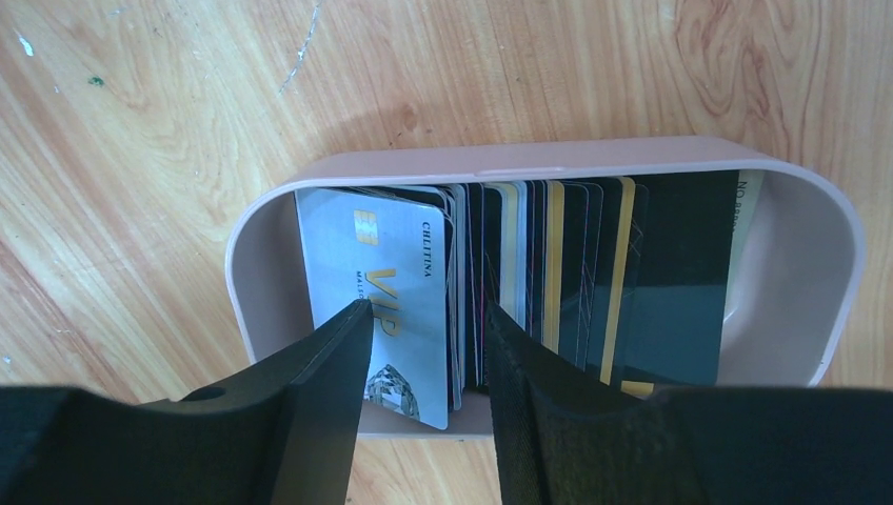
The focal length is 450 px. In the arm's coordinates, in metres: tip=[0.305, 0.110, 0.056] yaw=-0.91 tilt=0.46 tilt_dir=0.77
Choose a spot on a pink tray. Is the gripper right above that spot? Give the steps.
Pink tray: pixel (801, 265)
Spot straight below the gripper: (424, 309)
Error right in the image ≈ 0.121 m
Error up in the image ≈ 0.017 m
Image right, in the arm's axes = (cos(yaw), sin(yaw)) = (cos(-0.91), sin(-0.91)) = (0.614, -0.790)
Image up, in the arm's axes = (-sin(yaw), cos(yaw)) = (0.790, 0.614)
Move = error right × image right + error up × image up = 0.121 × (0.614, -0.790) + 0.017 × (0.790, 0.614) = (0.088, -0.085) m
Target = tip + move = (0.305, 0.110) + (0.088, -0.085) = (0.393, 0.025) m
Distance to move = √(0.088² + (-0.085)²) = 0.122 m
Lined up (within 0.02 m)? 0.122 ≥ 0.02, so no
